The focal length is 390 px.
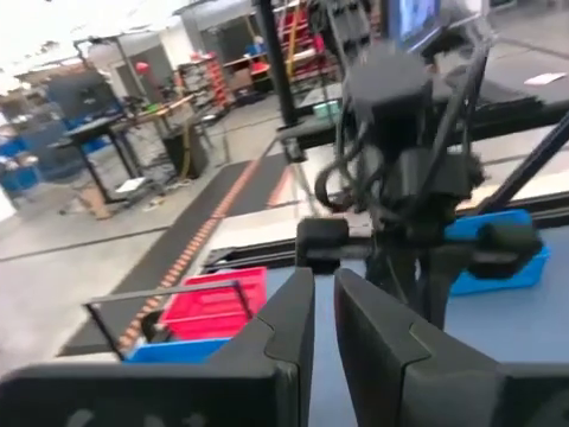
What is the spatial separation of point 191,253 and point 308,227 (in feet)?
9.54

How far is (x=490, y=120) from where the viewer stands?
92.9 cm

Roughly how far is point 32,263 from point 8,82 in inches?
107.71

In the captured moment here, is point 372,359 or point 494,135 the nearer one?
point 372,359

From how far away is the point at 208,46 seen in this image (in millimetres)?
5489

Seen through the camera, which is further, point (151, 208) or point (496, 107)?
point (151, 208)

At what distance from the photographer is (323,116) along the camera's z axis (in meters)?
1.13

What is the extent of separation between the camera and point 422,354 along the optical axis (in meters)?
0.06

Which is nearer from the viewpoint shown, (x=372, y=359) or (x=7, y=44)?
(x=372, y=359)

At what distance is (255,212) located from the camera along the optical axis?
3.43 m

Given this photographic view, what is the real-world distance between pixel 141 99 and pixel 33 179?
1.99m

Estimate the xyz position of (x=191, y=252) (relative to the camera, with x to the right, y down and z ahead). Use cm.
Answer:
(-75.6, 31.4, 313.2)

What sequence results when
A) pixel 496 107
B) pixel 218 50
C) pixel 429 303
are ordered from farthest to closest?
1. pixel 218 50
2. pixel 496 107
3. pixel 429 303

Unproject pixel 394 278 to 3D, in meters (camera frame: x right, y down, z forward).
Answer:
(0.089, 0.052, 0.308)

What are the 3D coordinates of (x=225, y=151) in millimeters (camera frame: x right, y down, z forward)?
(-822, -873, 5418)

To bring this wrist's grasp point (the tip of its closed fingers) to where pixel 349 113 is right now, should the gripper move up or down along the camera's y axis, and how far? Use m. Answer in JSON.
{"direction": "up", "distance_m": 0.106}

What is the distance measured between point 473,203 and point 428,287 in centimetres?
47.0

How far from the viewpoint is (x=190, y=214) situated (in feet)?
12.82

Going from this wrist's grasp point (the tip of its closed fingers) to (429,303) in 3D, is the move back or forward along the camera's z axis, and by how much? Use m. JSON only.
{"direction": "forward", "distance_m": 0.195}

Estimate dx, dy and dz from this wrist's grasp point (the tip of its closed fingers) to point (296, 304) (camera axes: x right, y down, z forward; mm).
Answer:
(-9, -2, -30)

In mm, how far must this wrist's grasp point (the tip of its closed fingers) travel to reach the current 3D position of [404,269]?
222

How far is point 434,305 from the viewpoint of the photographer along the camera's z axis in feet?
1.00

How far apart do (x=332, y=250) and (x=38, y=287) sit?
3.90m

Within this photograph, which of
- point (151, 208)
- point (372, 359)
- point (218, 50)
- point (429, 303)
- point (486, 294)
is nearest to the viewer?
point (372, 359)

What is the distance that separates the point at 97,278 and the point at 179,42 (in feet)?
11.89

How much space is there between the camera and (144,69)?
5241mm

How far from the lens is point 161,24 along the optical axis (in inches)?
207.46
